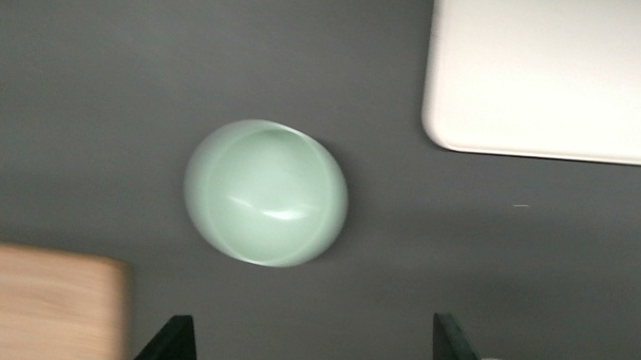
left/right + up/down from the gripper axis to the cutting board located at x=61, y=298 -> Move the gripper 29.9cm to the left and 8.7cm down.
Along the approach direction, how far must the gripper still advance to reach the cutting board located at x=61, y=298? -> Looks like 27.8cm.
